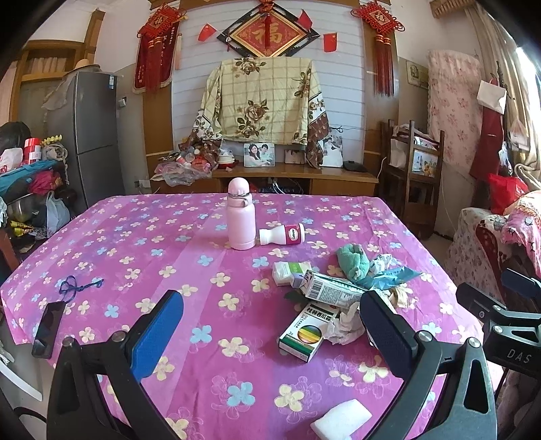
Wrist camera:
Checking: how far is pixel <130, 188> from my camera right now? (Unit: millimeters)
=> 1894
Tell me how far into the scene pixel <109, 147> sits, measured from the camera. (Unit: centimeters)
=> 131.6
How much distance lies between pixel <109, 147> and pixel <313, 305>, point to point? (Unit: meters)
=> 2.005
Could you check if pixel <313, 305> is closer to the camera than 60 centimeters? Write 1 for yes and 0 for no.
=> 1
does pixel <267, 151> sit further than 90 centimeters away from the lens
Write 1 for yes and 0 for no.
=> 1
